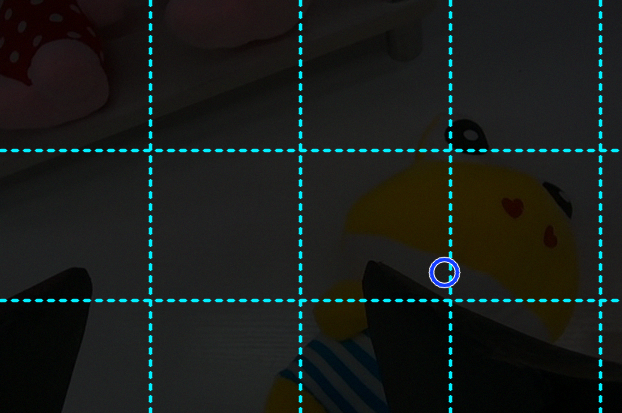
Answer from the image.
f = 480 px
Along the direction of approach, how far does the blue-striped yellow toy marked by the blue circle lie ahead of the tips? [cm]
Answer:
3.4 cm
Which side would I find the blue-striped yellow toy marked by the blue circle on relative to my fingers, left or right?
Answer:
right
